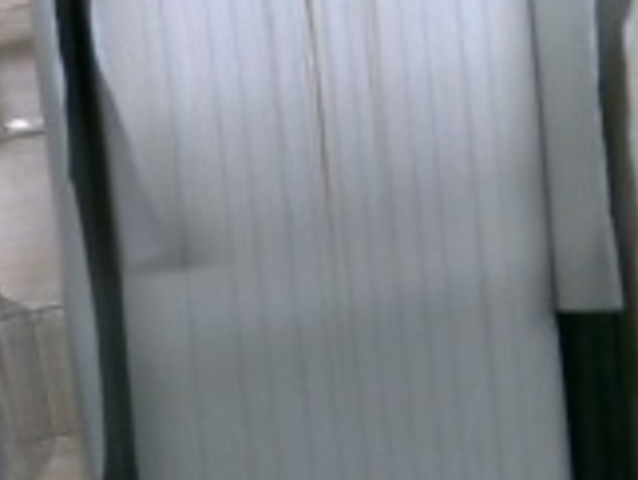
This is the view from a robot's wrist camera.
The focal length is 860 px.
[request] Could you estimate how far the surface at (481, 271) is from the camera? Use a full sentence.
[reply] The camera sees the surface at (481, 271) at a depth of 0.072 m.
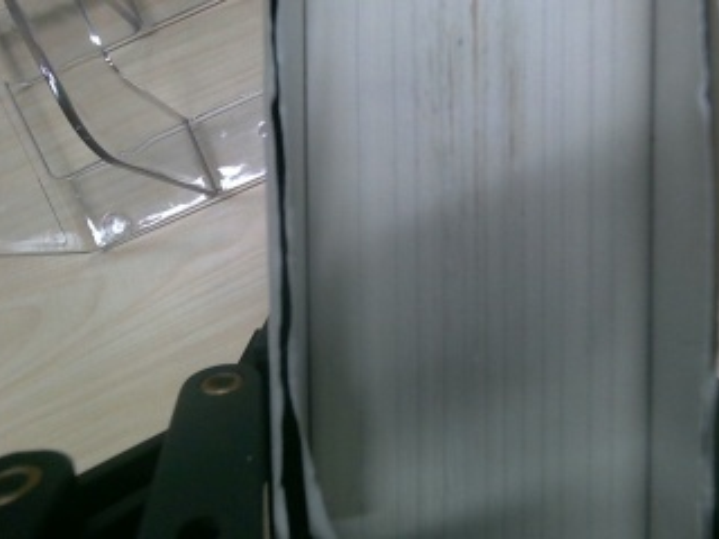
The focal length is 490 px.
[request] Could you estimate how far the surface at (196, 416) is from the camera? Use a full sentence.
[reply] The camera sees the surface at (196, 416) at a depth of 0.069 m.
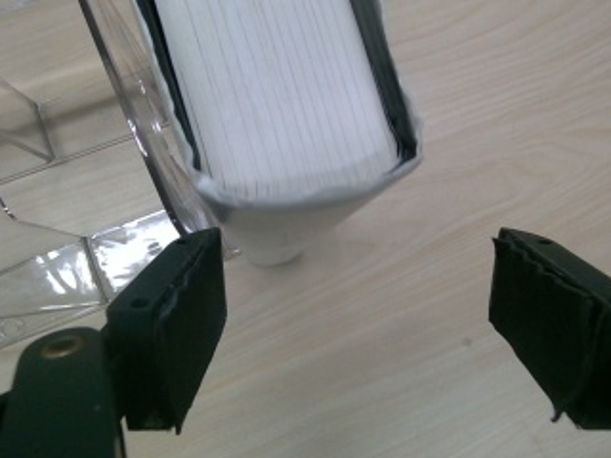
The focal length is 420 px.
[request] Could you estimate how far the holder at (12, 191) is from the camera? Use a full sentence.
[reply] The camera sees the holder at (12, 191) at a depth of 0.270 m.
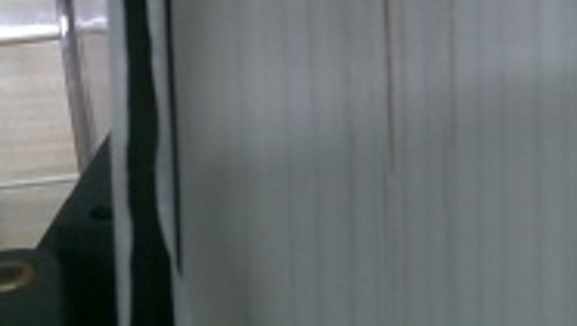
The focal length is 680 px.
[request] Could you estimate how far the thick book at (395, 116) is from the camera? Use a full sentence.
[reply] The camera sees the thick book at (395, 116) at a depth of 0.063 m.
